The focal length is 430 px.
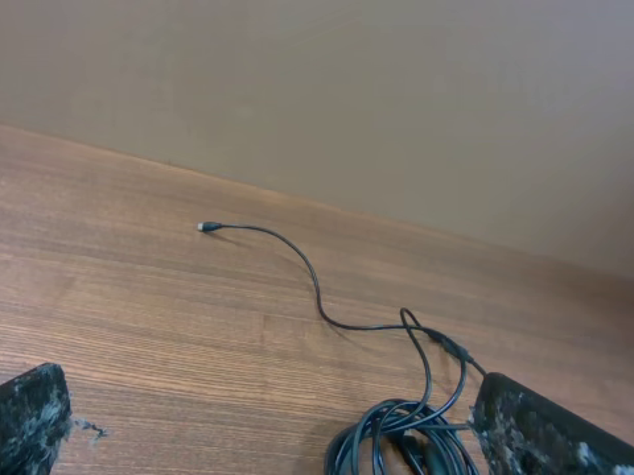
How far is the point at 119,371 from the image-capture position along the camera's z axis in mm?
280

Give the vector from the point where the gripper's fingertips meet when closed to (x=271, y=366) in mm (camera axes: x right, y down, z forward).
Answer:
(-27, 68, 241)

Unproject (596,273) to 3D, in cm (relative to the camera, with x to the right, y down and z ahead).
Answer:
(49.2, 6.4, 79.9)

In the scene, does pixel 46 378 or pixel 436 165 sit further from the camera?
pixel 436 165

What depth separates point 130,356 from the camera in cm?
29.3

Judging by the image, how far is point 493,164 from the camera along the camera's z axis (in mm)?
669

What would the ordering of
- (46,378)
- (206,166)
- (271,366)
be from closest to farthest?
(46,378) < (271,366) < (206,166)

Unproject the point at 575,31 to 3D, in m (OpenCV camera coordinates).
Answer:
(0.331, -0.267, 0.580)

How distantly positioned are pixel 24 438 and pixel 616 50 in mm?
751

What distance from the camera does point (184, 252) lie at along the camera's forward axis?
42.2 cm

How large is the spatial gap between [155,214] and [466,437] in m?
0.37

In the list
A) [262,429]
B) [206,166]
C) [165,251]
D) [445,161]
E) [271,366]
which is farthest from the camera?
[445,161]

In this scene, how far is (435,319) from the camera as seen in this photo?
480mm

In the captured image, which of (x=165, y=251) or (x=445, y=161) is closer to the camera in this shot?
(x=165, y=251)

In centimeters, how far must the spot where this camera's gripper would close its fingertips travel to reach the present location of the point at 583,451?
5.6

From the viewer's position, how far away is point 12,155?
46.5cm

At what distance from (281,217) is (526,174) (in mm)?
392

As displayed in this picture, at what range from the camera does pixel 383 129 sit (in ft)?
2.01

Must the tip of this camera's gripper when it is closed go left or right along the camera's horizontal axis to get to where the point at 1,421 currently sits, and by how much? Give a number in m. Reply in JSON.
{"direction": "left", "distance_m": 0.044}

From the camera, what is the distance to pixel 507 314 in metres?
0.55

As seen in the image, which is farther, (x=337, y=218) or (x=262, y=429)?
(x=337, y=218)

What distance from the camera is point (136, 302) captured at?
34.1 centimetres

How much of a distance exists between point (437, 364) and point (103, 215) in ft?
1.20

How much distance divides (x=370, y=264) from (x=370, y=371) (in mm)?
185

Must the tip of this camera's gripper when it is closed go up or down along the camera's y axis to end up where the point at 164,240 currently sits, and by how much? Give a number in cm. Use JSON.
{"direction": "up", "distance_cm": 3.1}

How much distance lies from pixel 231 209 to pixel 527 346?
381 millimetres

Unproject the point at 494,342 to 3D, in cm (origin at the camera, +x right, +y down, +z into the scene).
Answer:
(19.3, 11.5, 48.4)
